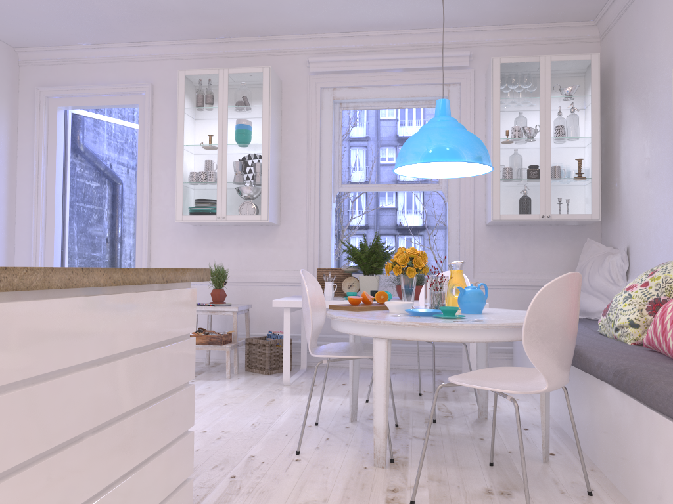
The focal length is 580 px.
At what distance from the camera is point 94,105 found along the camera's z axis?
18.3 ft

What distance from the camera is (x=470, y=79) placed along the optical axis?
198 inches

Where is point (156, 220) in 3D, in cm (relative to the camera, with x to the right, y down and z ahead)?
(-166, -29, 539)

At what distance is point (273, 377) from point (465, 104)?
282 cm

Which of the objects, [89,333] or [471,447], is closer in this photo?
[89,333]

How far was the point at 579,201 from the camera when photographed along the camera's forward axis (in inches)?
177

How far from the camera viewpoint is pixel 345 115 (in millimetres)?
5331

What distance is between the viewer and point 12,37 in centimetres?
532

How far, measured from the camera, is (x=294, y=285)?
520 cm

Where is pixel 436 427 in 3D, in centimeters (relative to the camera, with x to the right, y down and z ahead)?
(53, 94, 312)

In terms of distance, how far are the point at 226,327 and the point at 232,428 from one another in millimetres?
2267

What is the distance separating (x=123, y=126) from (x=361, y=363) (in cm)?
369

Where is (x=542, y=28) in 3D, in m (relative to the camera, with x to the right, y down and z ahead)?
(1.74, -1.89, 4.93)

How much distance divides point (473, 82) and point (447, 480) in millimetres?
3661

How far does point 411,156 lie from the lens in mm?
3148

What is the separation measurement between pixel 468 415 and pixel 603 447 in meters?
1.04

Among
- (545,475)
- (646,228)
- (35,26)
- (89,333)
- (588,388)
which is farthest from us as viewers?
(35,26)

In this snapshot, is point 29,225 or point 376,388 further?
point 29,225

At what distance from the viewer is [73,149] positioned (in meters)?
5.87

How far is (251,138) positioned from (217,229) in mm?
940

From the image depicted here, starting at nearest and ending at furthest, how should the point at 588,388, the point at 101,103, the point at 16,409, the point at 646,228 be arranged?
the point at 16,409 < the point at 588,388 < the point at 646,228 < the point at 101,103

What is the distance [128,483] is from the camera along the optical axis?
149 centimetres

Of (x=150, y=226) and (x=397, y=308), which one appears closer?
(x=397, y=308)
